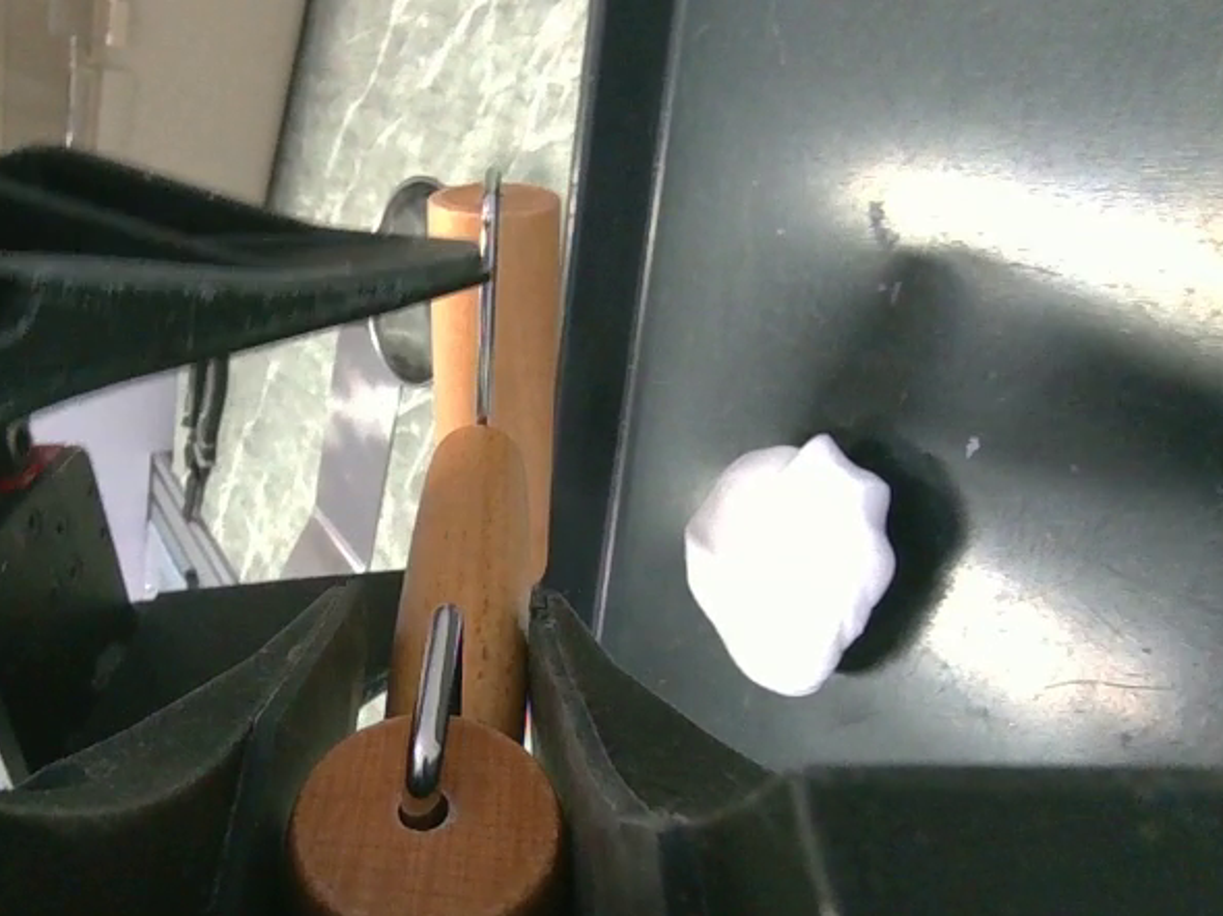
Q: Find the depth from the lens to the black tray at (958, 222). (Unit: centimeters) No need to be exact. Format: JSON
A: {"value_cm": 22}
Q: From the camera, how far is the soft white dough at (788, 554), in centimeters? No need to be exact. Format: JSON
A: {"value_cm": 24}
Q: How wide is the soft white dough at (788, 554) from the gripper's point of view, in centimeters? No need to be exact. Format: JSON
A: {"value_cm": 5}
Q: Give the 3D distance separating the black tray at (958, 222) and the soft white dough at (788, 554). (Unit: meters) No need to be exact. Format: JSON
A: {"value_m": 0.09}
